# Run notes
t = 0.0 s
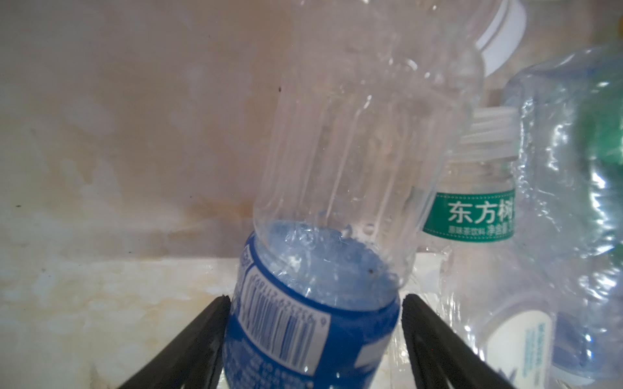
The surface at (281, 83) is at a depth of 10 cm.
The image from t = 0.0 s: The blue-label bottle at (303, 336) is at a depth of 6 cm.
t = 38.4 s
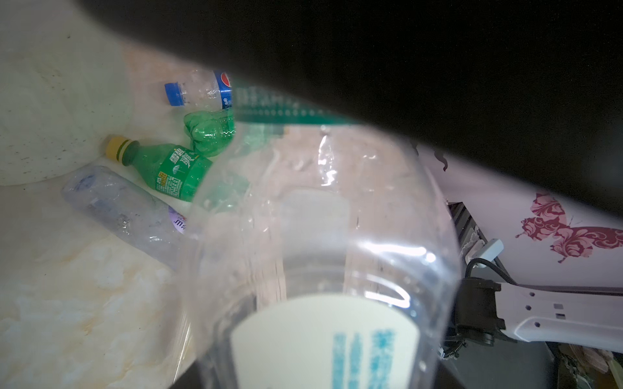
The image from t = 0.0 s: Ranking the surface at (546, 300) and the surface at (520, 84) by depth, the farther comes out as the surface at (520, 84).
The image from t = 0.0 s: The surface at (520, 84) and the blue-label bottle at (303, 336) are 15 cm apart.
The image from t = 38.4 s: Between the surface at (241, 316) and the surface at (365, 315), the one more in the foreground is the surface at (365, 315).
